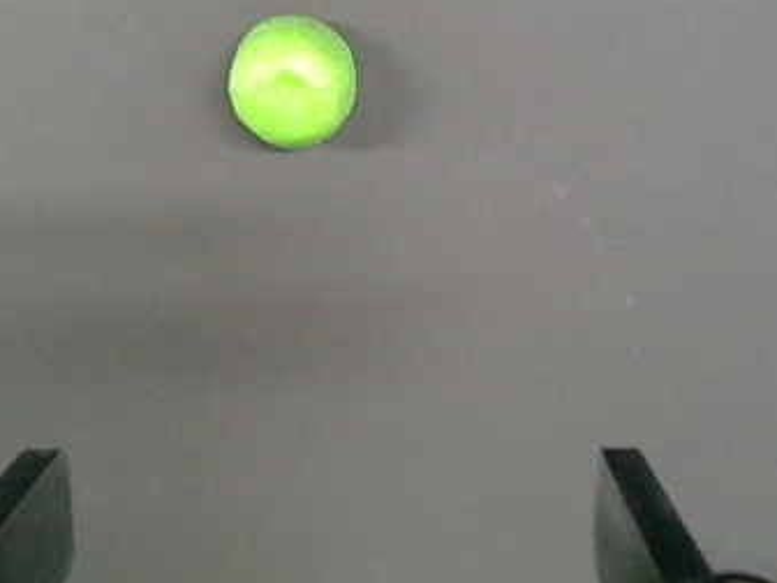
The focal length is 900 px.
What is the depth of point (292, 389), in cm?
60.7
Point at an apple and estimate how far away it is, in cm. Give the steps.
Position in the image: (290, 82)
Edges: (292, 17), (292, 149)
Size in pixels = 149 − 17 = 132 px
Real size ≈ 7.4 cm
Distance = focal length × real size ÷ size in pixels = 900 × 7.4 ÷ 132 = 50.5 cm
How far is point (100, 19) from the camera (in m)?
0.558
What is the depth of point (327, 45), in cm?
50.1
